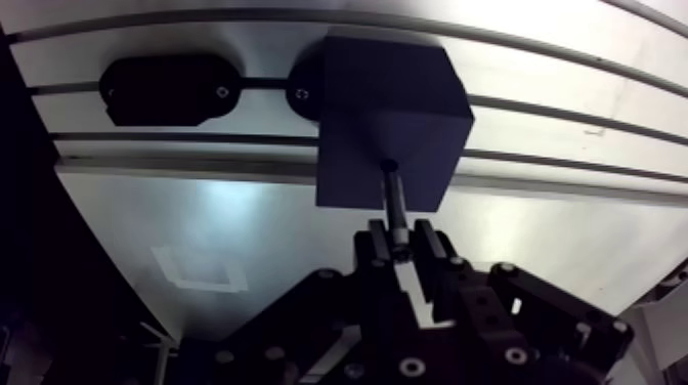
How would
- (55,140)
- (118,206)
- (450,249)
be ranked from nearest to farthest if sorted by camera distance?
(450,249), (55,140), (118,206)

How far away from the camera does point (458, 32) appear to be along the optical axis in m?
0.217

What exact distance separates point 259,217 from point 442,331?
0.839 ft

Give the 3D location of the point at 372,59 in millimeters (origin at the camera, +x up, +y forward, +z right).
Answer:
(74, 204, 23)

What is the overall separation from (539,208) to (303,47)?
250 millimetres

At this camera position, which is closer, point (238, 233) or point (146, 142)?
point (146, 142)

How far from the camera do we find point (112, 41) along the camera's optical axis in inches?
8.51

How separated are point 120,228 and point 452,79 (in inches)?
13.26

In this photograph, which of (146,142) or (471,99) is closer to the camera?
(471,99)

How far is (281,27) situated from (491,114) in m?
0.156

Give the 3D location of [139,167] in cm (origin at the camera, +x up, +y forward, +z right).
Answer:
(2.4, 29.8, -15.6)

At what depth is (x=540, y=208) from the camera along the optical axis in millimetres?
323

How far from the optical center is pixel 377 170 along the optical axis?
0.681ft

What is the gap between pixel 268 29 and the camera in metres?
0.217

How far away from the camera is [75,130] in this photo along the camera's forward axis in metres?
0.274

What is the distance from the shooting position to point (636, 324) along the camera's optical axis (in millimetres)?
2185

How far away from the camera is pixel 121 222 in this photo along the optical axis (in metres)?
0.352
